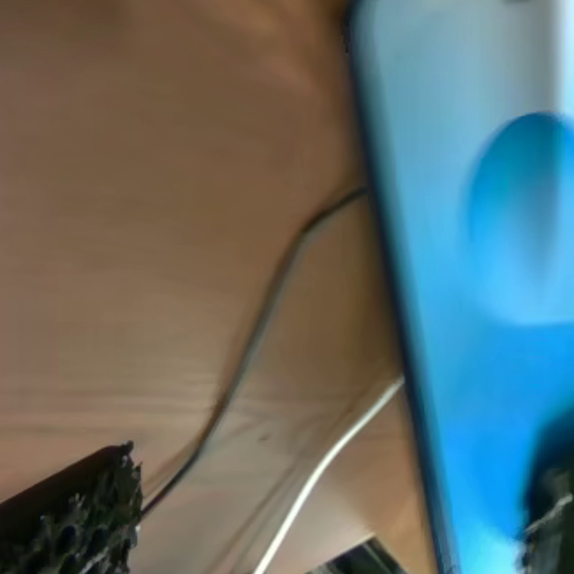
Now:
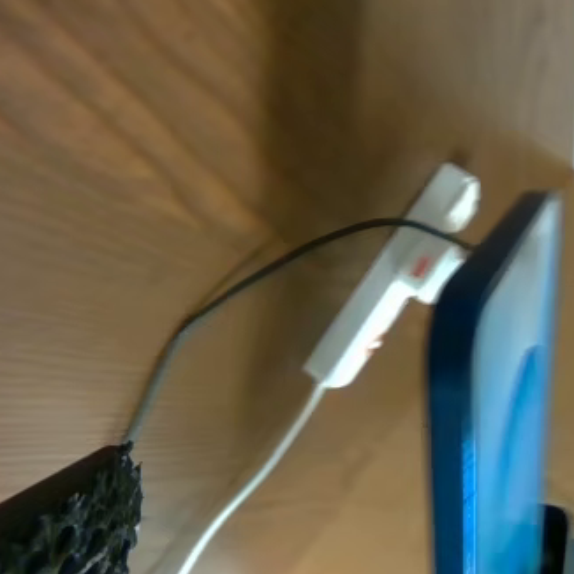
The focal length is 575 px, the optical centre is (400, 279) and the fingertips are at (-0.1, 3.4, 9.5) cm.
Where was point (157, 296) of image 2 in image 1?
[283, 186]
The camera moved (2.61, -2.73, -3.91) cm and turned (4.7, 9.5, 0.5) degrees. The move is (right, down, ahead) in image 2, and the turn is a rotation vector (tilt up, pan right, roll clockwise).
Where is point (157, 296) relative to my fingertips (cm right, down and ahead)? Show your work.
In image 1: (283, 186)
Lens distortion: small
Without the rotation = (283, 186) rotated by (-4.7, -9.5, -0.5) degrees = (180, 232)
Disparity in y = 232 - 296 = -64 px
Pixels from centre = 232 - 279 = -47 px
Depth = (focal length · move down - pixels from centre · move ahead) / disparity = (575 · (-2.73) - (-47) · (-3.91)) / (-64) = (-1569.75 - 183.77) / (-64) = -1753.52 / (-64) = 27.4 cm
Right of the camera = (x - centre x) · depth / focal length = (157 - 400) · 27.4 / 575 = -11.6 cm
Down from the camera = (y - centre y) · depth / focal length = (296 - 279) · 27.4 / 575 = 0.8 cm
From the fingertips = (right, down, depth) - fingertips = (-11.6, 0.8, 27.4) - (-0.1, 3.4, 9.5) = (-11.5, -2.6, 17.9) cm
Is that point where the fingertips would close? no
